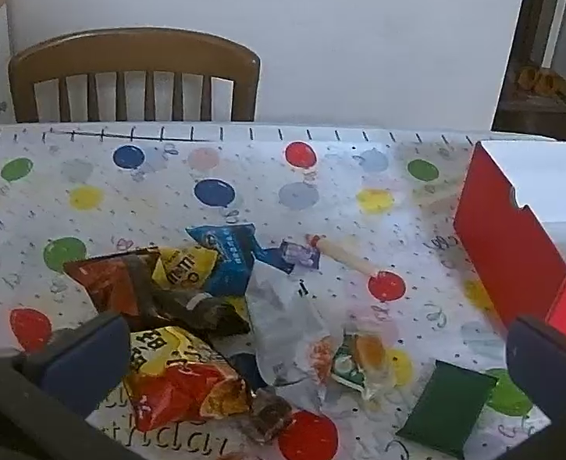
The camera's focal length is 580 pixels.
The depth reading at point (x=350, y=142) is 0.731 metres.
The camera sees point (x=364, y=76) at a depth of 1.403 metres.
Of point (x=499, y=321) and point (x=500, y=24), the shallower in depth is point (x=499, y=321).
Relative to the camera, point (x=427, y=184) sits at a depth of 0.666 metres.
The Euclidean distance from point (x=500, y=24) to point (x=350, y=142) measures 0.882 metres.
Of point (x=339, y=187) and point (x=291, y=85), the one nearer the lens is point (x=339, y=187).
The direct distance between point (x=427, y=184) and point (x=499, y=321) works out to 0.222 metres.
